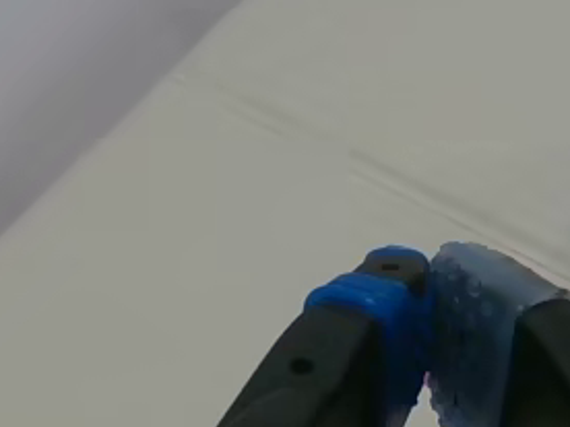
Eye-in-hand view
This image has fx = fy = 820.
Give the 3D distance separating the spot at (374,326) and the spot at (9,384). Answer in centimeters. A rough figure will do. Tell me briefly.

From the spot at (374,326) to the spot at (9,384) it is 42 cm.

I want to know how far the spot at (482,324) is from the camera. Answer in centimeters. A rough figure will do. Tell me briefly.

From the lens, the spot at (482,324) is about 7 cm away.

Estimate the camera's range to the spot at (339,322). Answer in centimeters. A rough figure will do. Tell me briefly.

Along the camera's viewing axis, the spot at (339,322) is 8 cm out.

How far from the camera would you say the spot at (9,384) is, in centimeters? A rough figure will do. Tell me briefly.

The z-distance from the camera to the spot at (9,384) is 46 cm.

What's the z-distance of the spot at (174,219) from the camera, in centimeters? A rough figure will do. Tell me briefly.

The spot at (174,219) appears at a camera distance of 49 cm.

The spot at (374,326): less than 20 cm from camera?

yes

